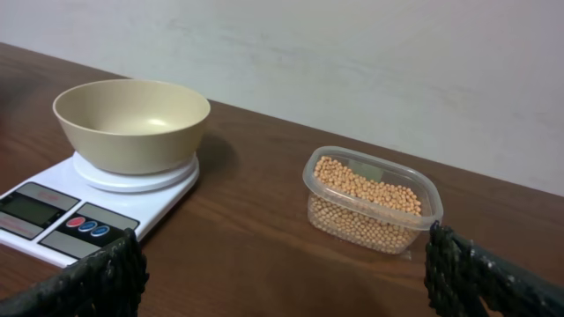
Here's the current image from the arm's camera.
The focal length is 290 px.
Give the 3D distance separating the spot at (24,210) and the spot at (432,210). Give it in millimeters.
Answer:
431 millimeters
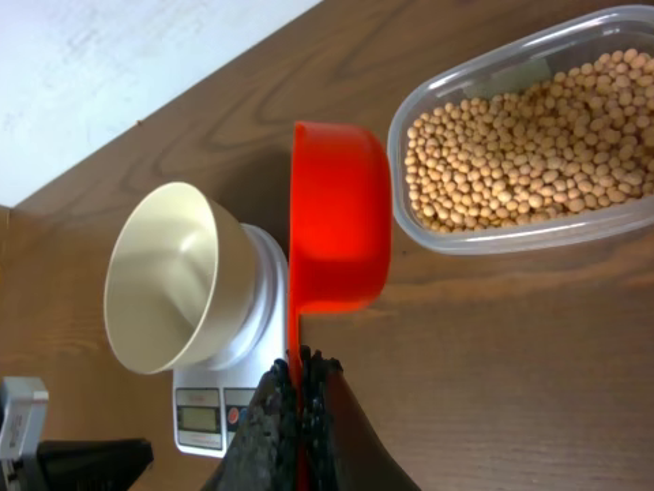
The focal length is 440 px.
Give the 3D distance separating the spot at (525,26) and the spot at (488,420). Give it in millimeters.
Answer:
286 millimeters
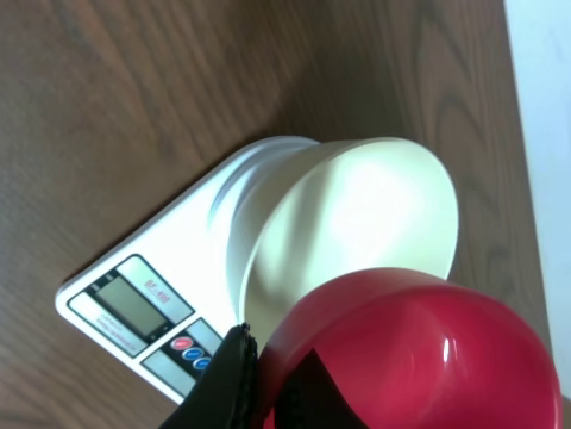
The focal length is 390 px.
Give the 3D distance separating the spot at (238,344) and the spot at (177,111). Give it in millimeters.
Answer:
201 millimeters
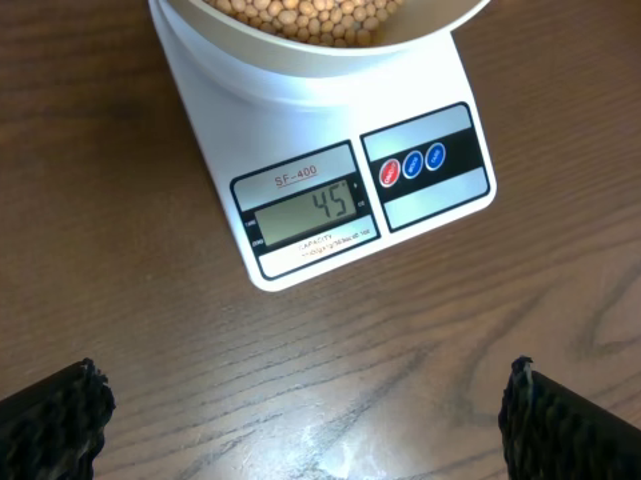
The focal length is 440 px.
Give the 3D distance separating the spot at (540,119) and the spot at (212,194). Give it in millimeters.
Answer:
211 millimeters
